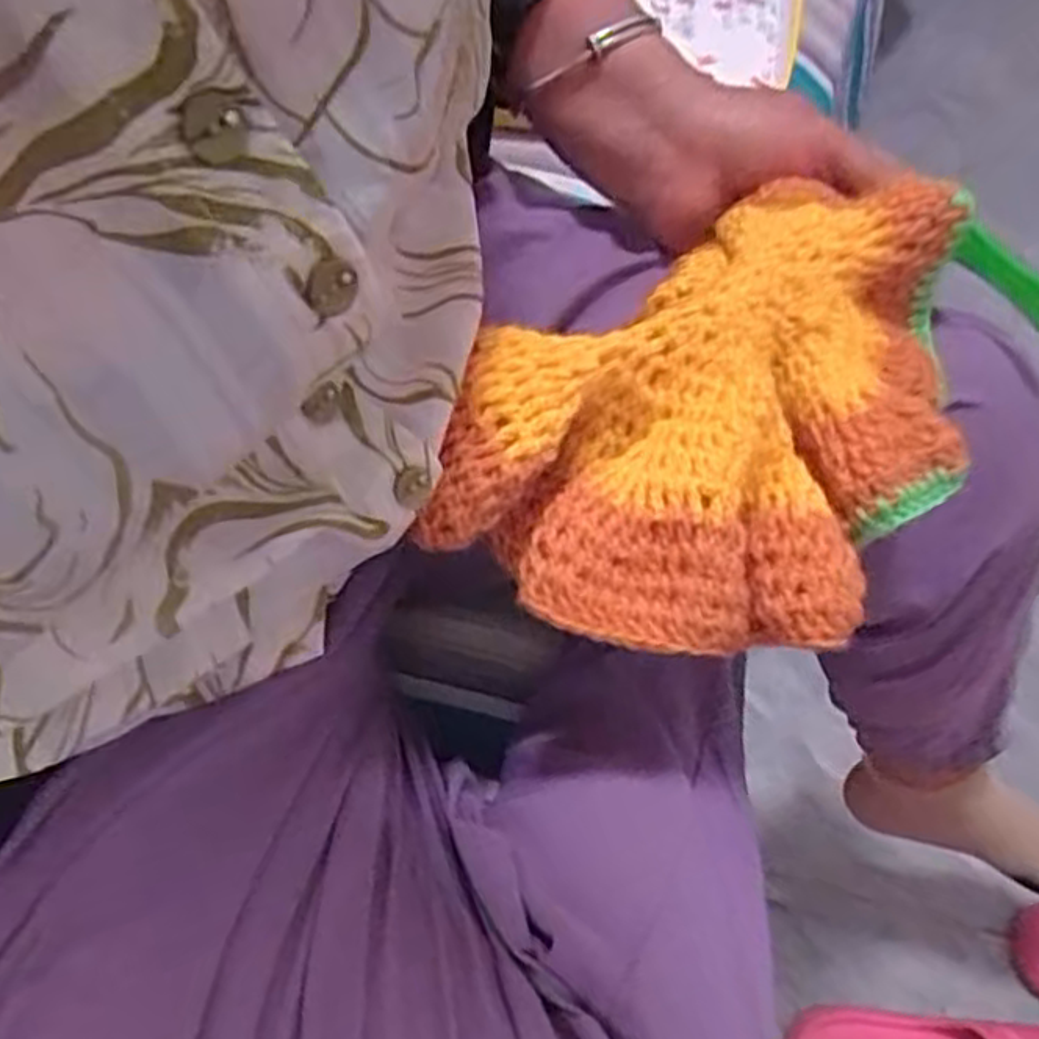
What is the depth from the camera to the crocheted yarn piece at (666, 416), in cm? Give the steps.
Edges: (439, 461), (969, 461)
Actual size across the view ≈ 19.1 cm
Size in the image = 969 − 439 = 530 px
Focal length ≈ 970 px
Distance from the camera = focal length × actual size / size in the image = 970 × 19.1 / 530 = 35.0 cm
